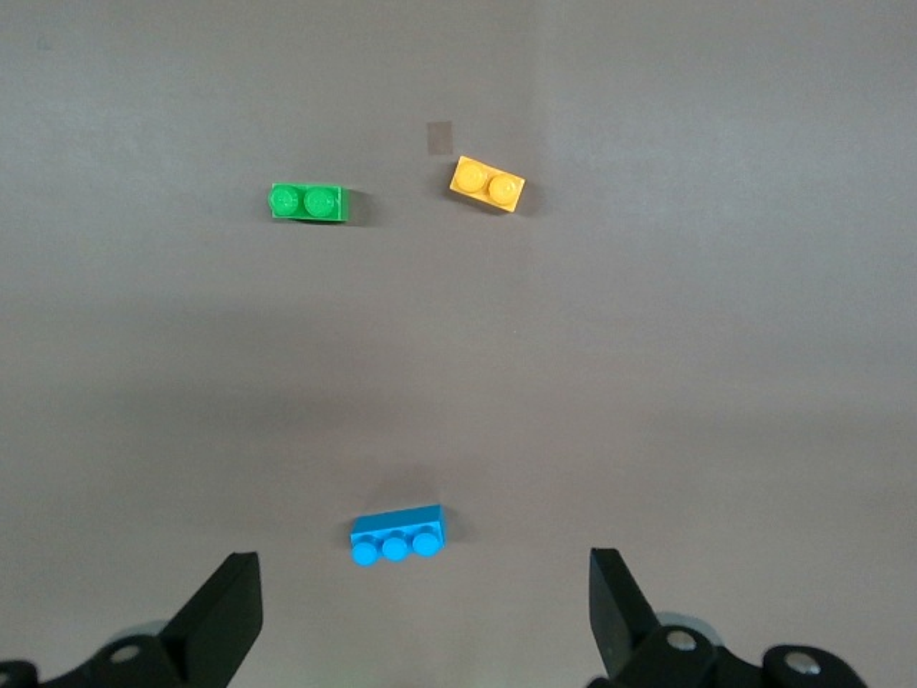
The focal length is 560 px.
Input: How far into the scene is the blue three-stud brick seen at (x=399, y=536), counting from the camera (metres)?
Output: It's about 0.565 metres away.
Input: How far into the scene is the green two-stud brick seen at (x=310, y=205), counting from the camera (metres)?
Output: It's about 0.488 metres away.
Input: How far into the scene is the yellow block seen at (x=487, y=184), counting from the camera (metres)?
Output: It's about 0.502 metres away.
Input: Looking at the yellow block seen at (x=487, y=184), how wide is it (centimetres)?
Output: 3.1 centimetres or so.
